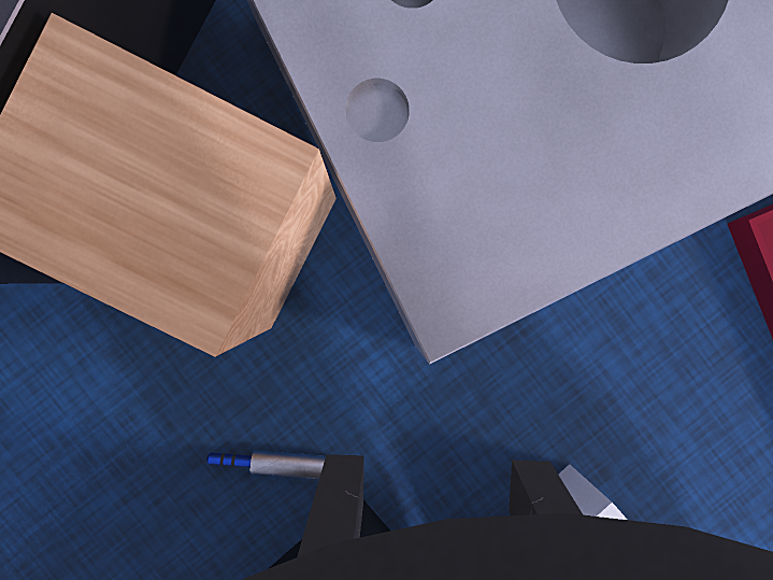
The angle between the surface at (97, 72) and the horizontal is 0°.
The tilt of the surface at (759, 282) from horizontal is 90°.
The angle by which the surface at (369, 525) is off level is 90°.
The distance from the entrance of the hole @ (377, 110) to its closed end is 4 millimetres.
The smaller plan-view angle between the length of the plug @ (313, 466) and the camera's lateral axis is 5°.
